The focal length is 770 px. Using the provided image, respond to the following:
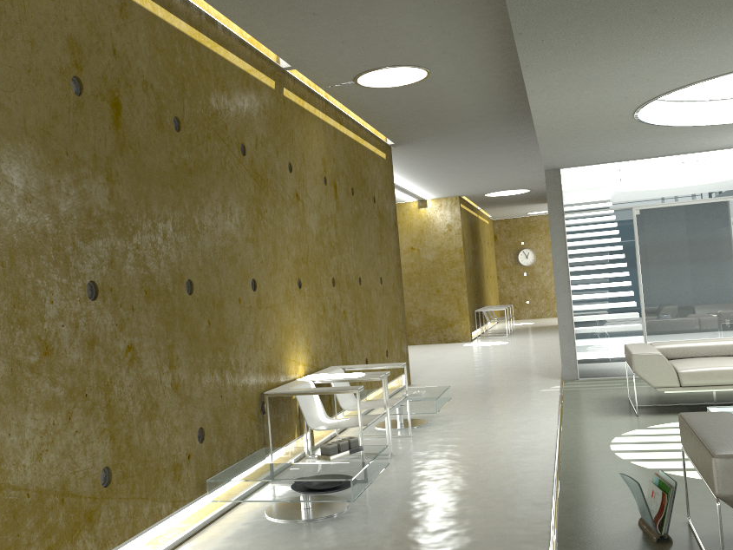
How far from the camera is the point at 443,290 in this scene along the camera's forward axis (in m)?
17.5

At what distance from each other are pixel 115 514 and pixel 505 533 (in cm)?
201

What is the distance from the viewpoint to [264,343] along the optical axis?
18.7 ft

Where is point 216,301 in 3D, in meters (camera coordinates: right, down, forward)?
(-0.98, 0.17, 4.98)

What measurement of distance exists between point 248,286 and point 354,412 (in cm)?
239

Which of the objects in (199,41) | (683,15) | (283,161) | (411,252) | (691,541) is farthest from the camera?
(411,252)

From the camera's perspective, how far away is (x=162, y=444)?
13.7 ft

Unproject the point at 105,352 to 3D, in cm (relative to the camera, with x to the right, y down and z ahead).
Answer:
(-128, 38, 374)

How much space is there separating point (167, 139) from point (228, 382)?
64.0 inches

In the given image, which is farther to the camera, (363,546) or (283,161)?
(283,161)

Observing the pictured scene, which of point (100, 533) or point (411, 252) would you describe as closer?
point (100, 533)

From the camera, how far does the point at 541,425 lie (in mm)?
7013

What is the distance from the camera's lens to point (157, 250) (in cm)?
431

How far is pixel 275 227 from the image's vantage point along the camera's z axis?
6.13m

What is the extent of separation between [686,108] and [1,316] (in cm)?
674

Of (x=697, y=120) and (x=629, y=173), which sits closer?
(x=697, y=120)

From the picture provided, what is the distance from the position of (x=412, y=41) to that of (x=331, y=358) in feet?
9.73

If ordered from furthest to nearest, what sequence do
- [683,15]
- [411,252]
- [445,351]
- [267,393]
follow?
[411,252] → [445,351] → [267,393] → [683,15]

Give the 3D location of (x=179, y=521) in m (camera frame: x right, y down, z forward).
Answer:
(-1.07, 1.41, 4.37)

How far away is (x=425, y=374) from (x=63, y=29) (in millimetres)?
8866

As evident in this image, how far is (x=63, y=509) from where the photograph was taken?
3.33 metres

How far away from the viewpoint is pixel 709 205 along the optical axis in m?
9.48

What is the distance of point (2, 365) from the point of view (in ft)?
9.98
